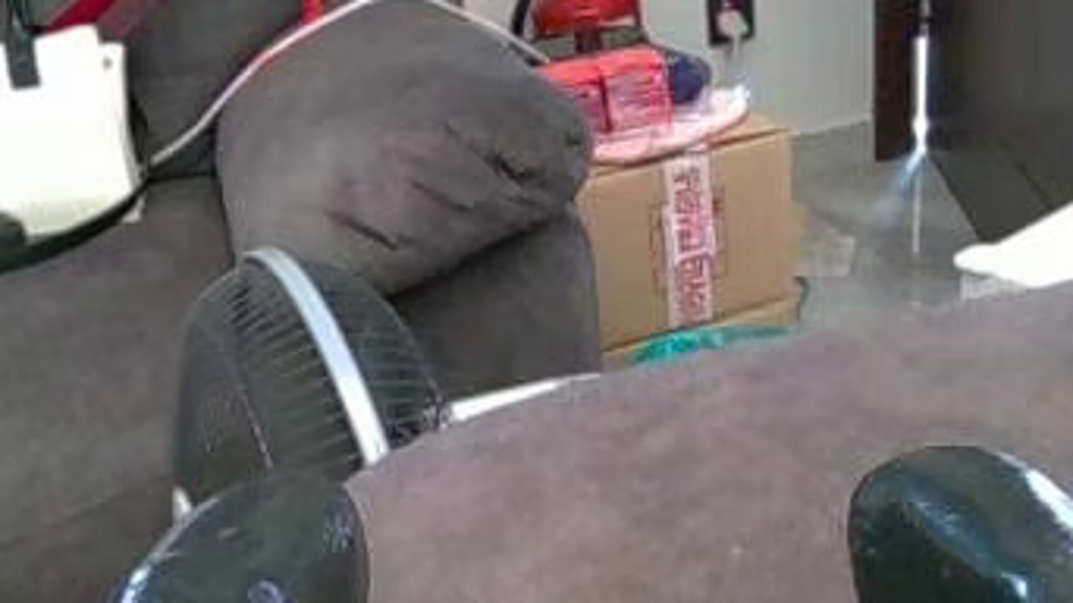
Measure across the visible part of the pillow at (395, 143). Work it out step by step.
Real size ≈ 25.0 cm
Endpoints: (233, 225), (536, 73)
Size in the image = √((536 - 233)² + (225 - 73)²) = 339 px
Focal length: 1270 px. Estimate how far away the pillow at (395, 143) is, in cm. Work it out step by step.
Distance from the camera = focal length · real size / size in the image = 1270 · 25.0 / 339 = 93.7 cm
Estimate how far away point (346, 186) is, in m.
0.886
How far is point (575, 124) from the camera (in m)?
0.913
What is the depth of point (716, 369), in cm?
51.5
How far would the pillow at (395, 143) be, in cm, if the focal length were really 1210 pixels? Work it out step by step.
Distance from the camera = focal length · real size / size in the image = 1210 · 25.0 / 339 = 89.2 cm
